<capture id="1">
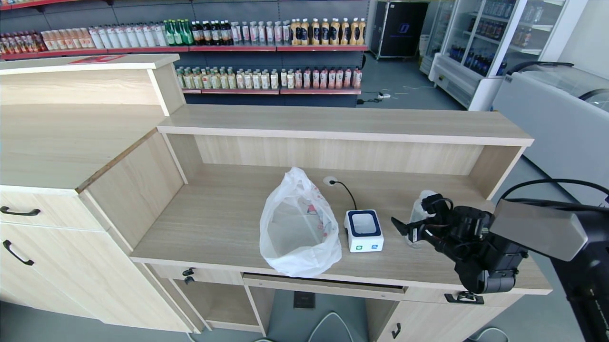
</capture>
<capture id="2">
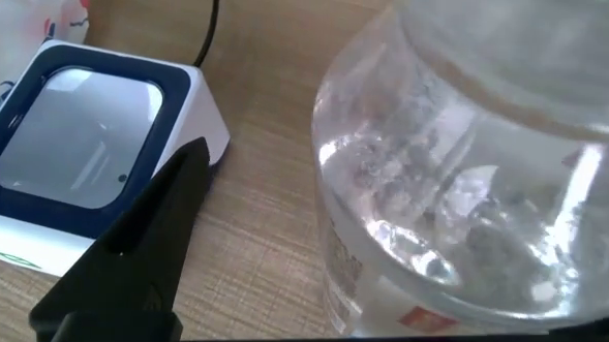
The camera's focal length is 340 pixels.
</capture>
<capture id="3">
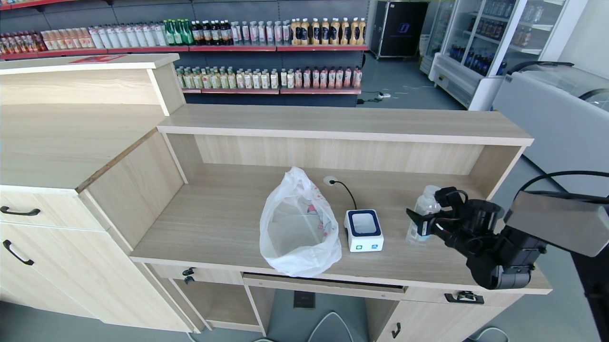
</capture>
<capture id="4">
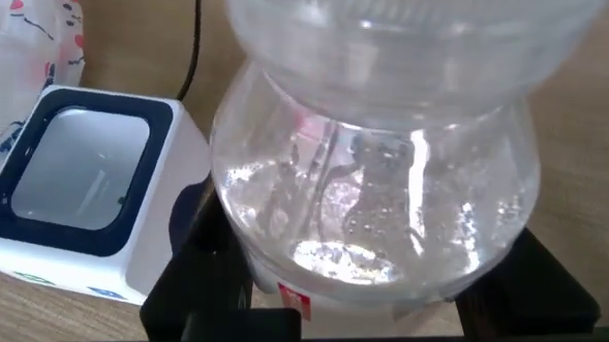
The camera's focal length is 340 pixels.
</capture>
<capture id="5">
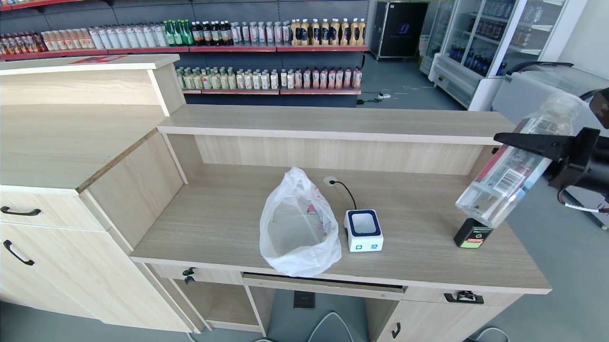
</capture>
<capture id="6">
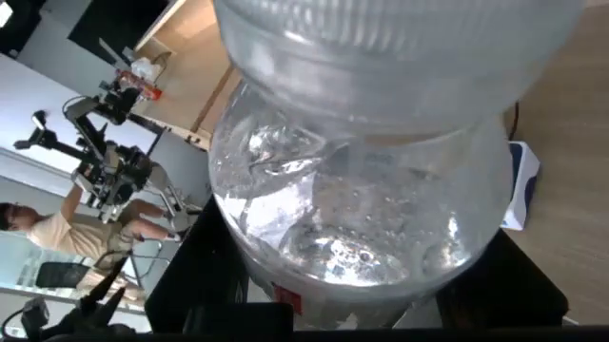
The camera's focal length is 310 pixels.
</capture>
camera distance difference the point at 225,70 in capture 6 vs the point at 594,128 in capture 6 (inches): 17.8
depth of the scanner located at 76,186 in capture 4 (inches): 7.7
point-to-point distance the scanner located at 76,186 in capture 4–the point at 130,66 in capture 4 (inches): 6.1
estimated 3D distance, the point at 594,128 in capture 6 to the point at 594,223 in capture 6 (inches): 4.7
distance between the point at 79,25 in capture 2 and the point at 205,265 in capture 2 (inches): 8.6
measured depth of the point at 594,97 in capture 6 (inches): 14.7
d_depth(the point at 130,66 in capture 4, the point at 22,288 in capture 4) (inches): 3.1
